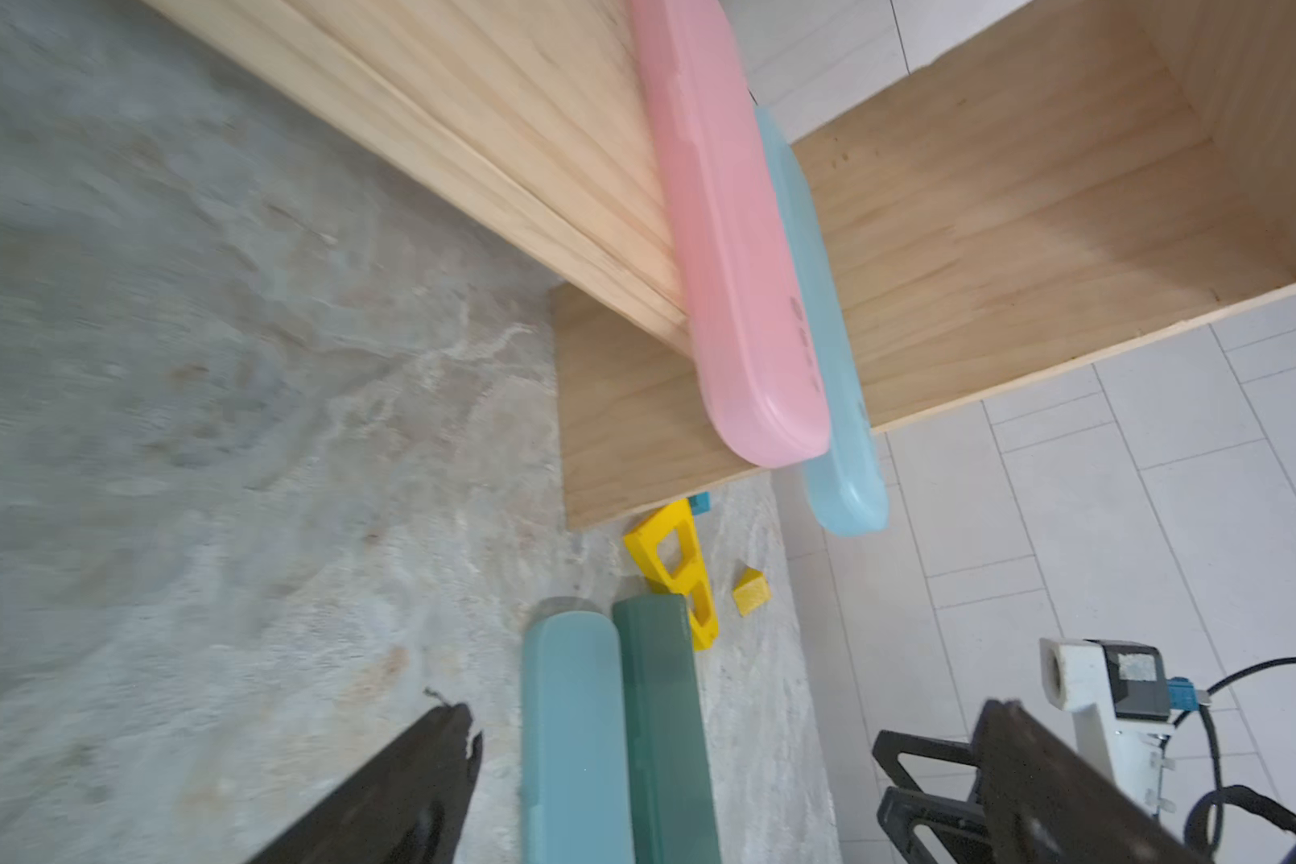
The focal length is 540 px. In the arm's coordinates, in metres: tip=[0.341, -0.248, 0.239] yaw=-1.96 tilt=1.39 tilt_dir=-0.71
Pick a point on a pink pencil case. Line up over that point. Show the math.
Pink pencil case: pixel (758, 374)
Where the gripper would land: (153, 824)
Error right in the image ≈ 0.010 m
Error up in the image ≈ 0.089 m
Image right, in the arm's axes = (cos(yaw), sin(yaw)) = (cos(-1.96), sin(-1.96)) = (-0.379, -0.925)
Image up, in the arm's axes = (-sin(yaw), cos(yaw)) = (0.925, -0.379)
Move = error right × image right + error up × image up = 0.010 × (-0.379, -0.925) + 0.089 × (0.925, -0.379) = (0.079, -0.043) m
New position = tip + move = (0.341, -0.248) + (0.079, -0.043) = (0.420, -0.291) m
Distance to move = √(0.079² + (-0.043)²) = 0.090 m
Lined up before moving (within 0.02 m)? 0.090 ≥ 0.02, so no
